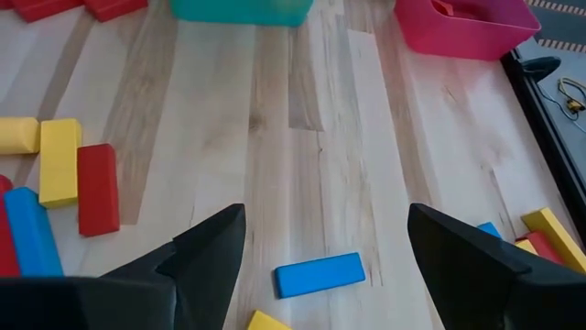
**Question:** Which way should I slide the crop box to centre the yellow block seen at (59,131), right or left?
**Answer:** left

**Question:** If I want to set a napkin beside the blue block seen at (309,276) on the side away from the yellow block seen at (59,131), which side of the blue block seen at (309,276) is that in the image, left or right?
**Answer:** right

